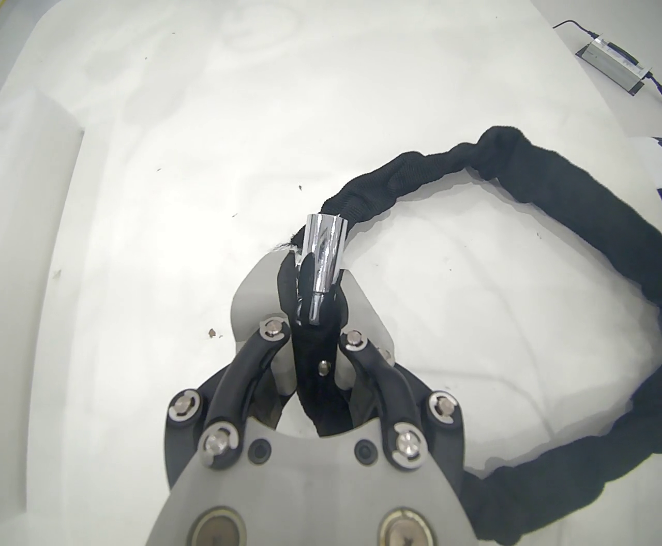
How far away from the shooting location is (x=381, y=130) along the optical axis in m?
0.166

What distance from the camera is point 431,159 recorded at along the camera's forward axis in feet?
0.449

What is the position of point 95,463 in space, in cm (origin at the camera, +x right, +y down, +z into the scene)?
(-12.8, 10.7, 13.0)

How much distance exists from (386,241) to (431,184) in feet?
0.154

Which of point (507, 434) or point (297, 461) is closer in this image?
point (297, 461)

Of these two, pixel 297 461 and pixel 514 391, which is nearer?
pixel 297 461

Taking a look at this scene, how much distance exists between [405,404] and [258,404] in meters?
0.043

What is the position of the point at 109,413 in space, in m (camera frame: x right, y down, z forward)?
(-0.122, 0.080, 0.137)

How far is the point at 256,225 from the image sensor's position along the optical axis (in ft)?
0.518

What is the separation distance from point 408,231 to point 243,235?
100mm

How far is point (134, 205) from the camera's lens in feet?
0.578

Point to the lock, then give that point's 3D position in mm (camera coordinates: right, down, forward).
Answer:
[517, 155], at (111, -68, 130)

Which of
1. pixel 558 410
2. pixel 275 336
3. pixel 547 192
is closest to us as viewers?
pixel 275 336

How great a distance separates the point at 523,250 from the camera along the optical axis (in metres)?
0.130

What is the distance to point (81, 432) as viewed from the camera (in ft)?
0.445

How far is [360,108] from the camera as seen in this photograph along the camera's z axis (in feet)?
0.567

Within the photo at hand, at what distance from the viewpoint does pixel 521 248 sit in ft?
0.430

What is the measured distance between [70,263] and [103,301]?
0.049m
